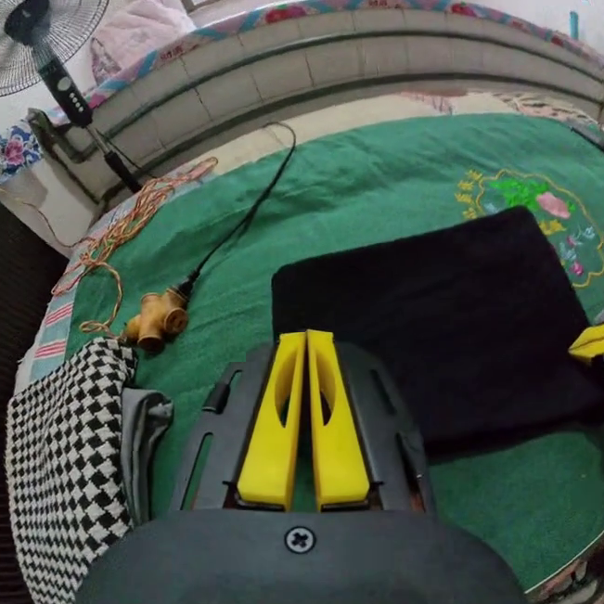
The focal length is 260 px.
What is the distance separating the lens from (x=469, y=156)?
14.77 inches

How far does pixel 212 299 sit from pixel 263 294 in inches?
3.00

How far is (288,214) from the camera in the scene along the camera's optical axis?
40.1cm

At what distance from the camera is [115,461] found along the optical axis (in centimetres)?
19.2

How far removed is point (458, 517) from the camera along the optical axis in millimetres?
149

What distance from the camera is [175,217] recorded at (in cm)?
45.8

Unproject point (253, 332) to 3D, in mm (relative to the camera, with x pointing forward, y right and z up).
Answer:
(301, -56, -35)

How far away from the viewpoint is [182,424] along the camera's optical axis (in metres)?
0.26

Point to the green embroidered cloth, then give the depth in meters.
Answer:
(379, 193), 0.379 meters

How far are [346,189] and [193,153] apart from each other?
2.946 ft

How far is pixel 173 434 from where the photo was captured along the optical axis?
0.26 meters

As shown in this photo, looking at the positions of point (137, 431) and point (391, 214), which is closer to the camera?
point (137, 431)

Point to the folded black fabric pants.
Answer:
[435, 323]

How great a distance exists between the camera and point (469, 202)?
12.93 inches

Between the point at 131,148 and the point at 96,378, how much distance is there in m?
1.08

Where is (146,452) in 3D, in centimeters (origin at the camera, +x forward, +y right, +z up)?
(23.5, -18.1, -16.5)

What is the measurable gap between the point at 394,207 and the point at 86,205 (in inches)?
51.07

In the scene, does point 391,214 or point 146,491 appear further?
point 391,214

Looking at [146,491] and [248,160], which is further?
[248,160]
